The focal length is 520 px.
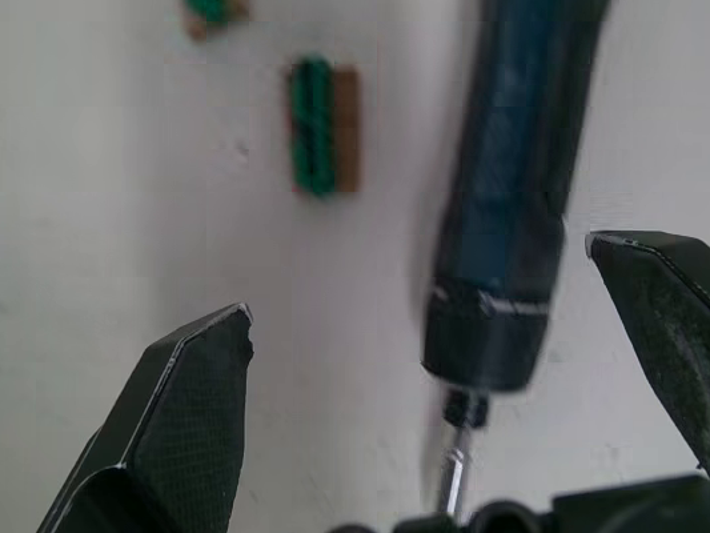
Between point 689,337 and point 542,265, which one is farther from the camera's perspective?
point 542,265

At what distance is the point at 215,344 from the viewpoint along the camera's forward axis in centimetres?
9.1

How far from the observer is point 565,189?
0.151 metres

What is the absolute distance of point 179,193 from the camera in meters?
0.197

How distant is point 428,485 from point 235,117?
0.487 ft

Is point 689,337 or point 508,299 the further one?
point 508,299

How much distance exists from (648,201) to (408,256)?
79mm

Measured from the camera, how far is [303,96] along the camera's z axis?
17.3cm

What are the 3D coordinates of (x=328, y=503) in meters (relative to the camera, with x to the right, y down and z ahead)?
(-0.009, 0.086, 0.193)

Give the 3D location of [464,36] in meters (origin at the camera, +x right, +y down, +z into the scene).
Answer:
(0.037, -0.078, 0.172)

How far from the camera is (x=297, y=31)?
18.4 centimetres

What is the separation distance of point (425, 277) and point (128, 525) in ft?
0.424

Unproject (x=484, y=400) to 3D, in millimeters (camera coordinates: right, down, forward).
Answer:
(41, 42, 164)

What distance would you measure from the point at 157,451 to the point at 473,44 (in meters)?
0.157

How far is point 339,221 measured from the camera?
18.5 centimetres

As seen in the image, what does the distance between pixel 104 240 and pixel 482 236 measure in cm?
14.5

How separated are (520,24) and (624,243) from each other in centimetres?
8.4

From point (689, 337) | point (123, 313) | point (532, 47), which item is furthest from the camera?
point (123, 313)

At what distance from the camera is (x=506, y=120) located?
0.477 ft

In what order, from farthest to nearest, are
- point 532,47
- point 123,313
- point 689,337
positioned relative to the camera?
point 123,313
point 532,47
point 689,337

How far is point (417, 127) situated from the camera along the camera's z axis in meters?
0.177

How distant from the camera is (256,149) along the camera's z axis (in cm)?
18.9
